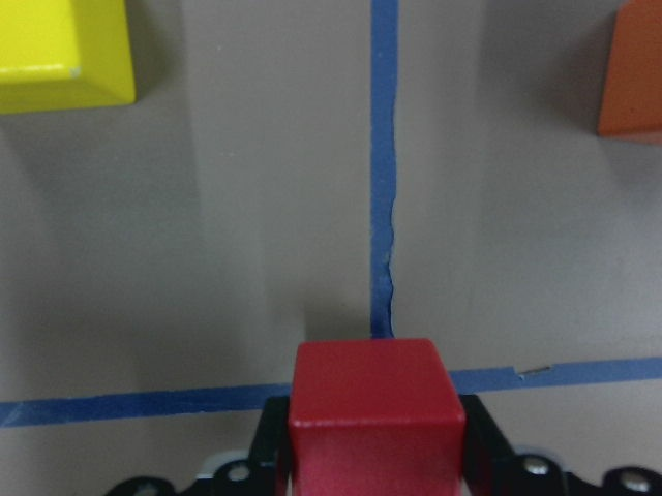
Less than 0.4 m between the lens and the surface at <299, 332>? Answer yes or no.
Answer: Yes.
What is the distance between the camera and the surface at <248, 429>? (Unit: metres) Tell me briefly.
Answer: That's 0.186 m.
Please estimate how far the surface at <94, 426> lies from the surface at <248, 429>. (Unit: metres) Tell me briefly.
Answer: 0.057 m or so.
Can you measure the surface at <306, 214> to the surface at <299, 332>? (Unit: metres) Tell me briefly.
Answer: About 0.045 m, straight-line.
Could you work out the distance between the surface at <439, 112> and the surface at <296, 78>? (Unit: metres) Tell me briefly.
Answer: It comes to 0.053 m.
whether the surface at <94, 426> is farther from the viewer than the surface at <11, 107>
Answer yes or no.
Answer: Yes.
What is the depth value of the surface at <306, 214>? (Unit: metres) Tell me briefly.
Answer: The camera is 0.177 m from the surface at <306, 214>.
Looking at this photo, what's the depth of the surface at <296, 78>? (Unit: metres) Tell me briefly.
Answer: Approximately 0.169 m.
